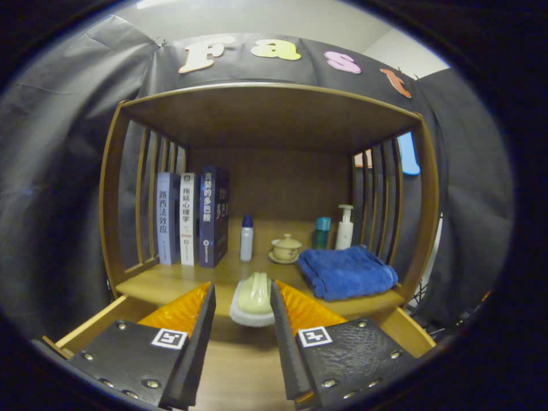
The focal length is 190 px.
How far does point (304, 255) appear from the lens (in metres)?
0.419

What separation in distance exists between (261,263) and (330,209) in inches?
11.44

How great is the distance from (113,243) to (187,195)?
0.723ft

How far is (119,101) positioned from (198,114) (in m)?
0.601

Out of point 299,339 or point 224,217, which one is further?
point 224,217

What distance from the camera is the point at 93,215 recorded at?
452 mm

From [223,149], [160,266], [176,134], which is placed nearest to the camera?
[160,266]

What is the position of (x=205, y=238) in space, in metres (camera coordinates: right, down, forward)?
(-0.158, 0.090, 0.412)

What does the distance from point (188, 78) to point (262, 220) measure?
2.632ft

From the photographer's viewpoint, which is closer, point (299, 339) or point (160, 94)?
point (299, 339)

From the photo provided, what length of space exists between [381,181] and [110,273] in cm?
63.3

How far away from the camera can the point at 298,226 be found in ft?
1.926

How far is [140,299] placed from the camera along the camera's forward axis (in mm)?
220

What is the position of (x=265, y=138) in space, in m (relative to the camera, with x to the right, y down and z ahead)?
(-0.017, -0.208, 0.482)

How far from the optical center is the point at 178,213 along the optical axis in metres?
0.422

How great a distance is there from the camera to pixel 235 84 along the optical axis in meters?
0.227

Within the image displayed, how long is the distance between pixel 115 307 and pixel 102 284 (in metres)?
0.515

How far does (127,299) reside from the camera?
0.214 meters

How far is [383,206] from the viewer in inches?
15.28

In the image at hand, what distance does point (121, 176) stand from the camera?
53.3 centimetres

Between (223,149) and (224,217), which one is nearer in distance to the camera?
(224,217)

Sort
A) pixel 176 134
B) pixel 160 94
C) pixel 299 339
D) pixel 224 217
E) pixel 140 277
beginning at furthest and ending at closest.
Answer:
pixel 224 217, pixel 176 134, pixel 140 277, pixel 160 94, pixel 299 339

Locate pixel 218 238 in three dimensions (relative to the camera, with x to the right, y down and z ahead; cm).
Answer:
(-13.7, 9.4, 44.6)
